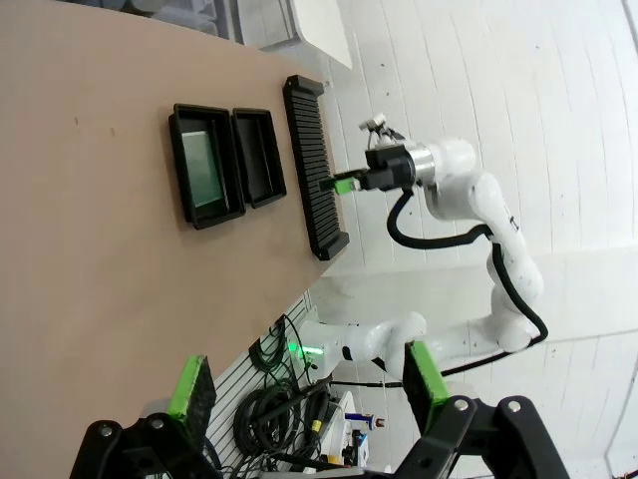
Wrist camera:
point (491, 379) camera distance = 217 cm
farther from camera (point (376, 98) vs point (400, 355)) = point (376, 98)
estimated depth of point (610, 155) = 153 cm
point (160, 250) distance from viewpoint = 47 cm
